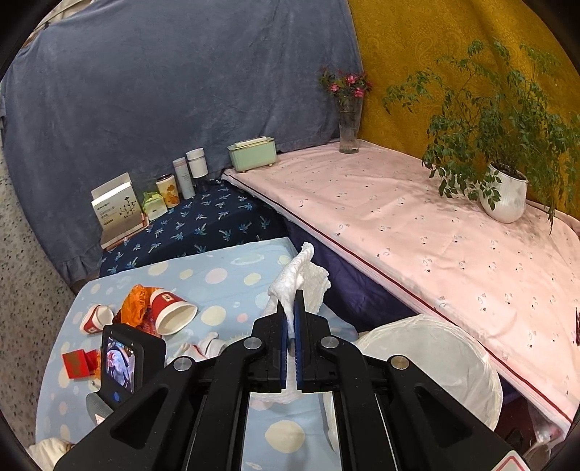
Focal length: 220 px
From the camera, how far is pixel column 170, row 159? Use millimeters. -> 846 millimeters
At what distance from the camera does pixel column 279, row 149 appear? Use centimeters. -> 107.4 centimeters
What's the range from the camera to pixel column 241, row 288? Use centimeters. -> 41.6 centimeters
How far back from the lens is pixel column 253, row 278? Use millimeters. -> 437 millimeters
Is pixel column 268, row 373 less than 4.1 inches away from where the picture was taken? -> yes
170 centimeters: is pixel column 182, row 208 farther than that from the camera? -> no
